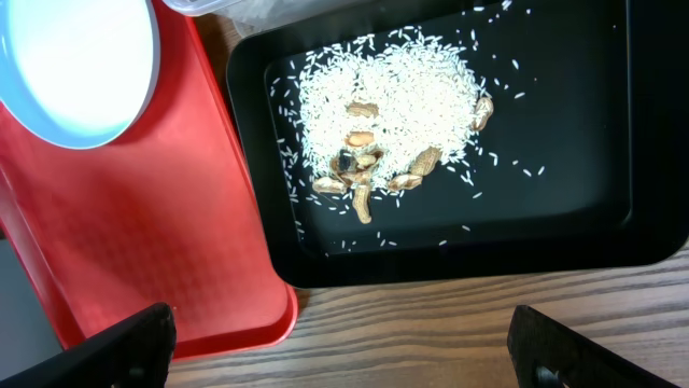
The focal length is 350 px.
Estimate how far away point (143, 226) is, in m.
0.342
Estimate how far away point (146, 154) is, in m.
0.321
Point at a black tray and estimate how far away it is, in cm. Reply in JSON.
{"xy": [589, 216], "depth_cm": 24.5}
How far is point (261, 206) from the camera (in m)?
0.268
